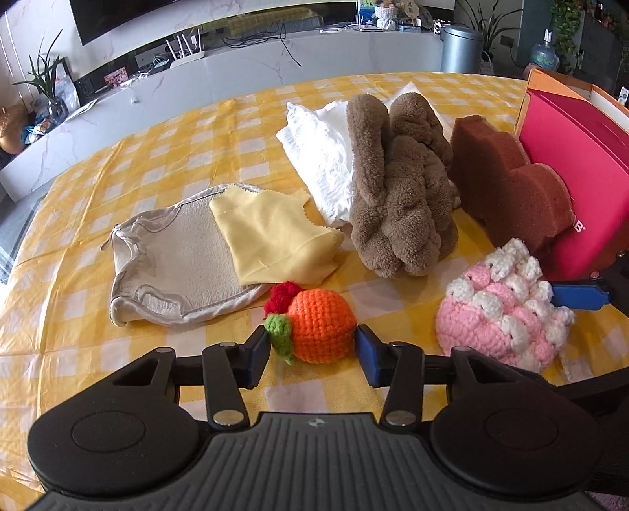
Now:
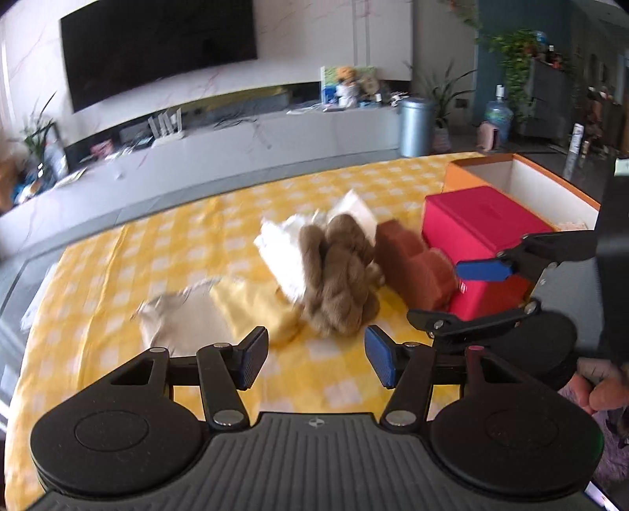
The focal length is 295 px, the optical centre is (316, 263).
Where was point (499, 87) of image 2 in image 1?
[548, 32]
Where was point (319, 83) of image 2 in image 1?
[354, 4]
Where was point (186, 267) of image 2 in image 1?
[184, 177]
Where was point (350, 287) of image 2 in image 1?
[430, 200]
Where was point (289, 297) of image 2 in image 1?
[326, 213]
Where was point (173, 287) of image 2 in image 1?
[162, 203]
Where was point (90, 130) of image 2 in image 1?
[103, 60]
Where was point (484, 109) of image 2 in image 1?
[530, 51]
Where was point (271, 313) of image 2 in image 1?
[296, 237]
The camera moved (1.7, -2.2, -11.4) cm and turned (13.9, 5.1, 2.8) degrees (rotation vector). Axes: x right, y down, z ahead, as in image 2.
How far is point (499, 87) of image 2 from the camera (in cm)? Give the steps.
Same point in image 1: (548, 32)
Lens distortion: too large to triangulate
Depth by eye ≈ 195.3 cm
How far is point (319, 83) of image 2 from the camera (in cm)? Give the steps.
Same point in image 1: (354, 4)
Lens distortion: too large to triangulate
Depth by eye ≈ 173.0 cm
